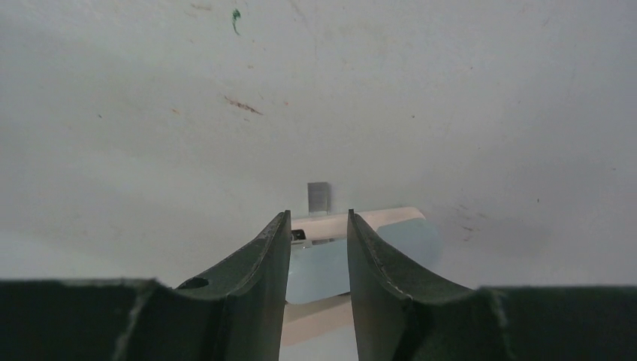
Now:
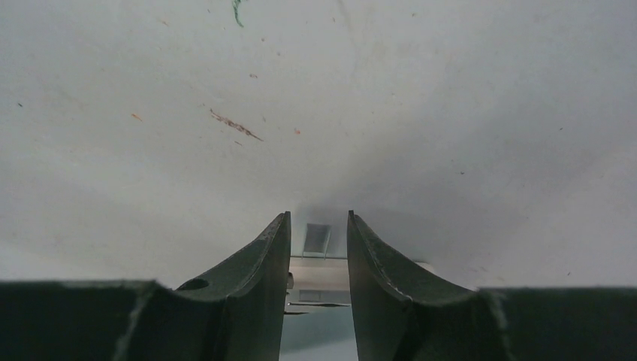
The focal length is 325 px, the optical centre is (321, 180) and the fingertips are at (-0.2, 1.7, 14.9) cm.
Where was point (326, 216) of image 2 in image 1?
[322, 174]
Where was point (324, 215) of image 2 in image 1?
[320, 173]
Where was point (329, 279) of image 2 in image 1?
[332, 230]
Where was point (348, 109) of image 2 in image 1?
[318, 79]
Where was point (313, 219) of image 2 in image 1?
[313, 178]
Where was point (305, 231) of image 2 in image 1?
[307, 191]
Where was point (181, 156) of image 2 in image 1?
[207, 137]
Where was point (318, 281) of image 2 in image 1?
[324, 233]
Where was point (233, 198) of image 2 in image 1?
[248, 169]
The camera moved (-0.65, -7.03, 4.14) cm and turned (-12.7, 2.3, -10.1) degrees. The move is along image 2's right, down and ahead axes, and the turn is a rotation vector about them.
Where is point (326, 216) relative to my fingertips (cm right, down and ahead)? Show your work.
Same point in image 1: (322, 174)
Lens distortion: small
Corrected for the turn = (322, 174) rotated by (12.7, -2.3, 10.1) degrees = (316, 100)
Disparity in y = 100 − 216 = -116 px
Pixels from centre = 100 − 180 = -80 px
Depth = (focal length × move down − pixels from centre × move ahead) / disparity = (325 × (-7.03) − (-80) × 4.14) / (-116) = (-2284.75 − (-331.2)) / (-116) = -1953.55 / (-116) = 16.8 cm
Right of the camera = (x − centre x) × depth / focal length = (326 − 321) × 16.8 / 325 = 0.3 cm
Down from the camera = (y − centre y) × depth / focal length = (216 − 180) × 16.8 / 325 = 1.9 cm
From the fingertips = (right, down, depth) − fingertips = (0.3, 1.9, 16.8) − (-0.2, 1.7, 14.9) = (0.5, 0.2, 1.9) cm
Is that point where the fingertips would close? maybe
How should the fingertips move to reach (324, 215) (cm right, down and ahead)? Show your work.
Same point in image 1: (320, 173)
Lens distortion: small
Corrected for the turn = (320, 173) rotated by (12.7, -2.3, 10.1) degrees = (315, 98)
Disparity in y = 98 − 215 = -117 px
Pixels from centre = 98 − 180 = -82 px
Depth = (focal length × move down − pixels from centre × move ahead) / disparity = (325 × (-7.03) − (-82) × 4.14) / (-117) = (-2284.75 − (-339.48)) / (-117) = -1945.27 / (-117) = 16.6 cm
Right of the camera = (x − centre x) × depth / focal length = (324 − 321) × 16.6 / 325 = 0.2 cm
Down from the camera = (y − centre y) × depth / focal length = (215 − 180) × 16.6 / 325 = 1.8 cm
From the fingertips = (right, down, depth) − fingertips = (0.2, 1.8, 16.6) − (-0.2, 1.7, 14.9) = (0.4, 0.1, 1.7) cm
Is that point where the fingertips would close? maybe
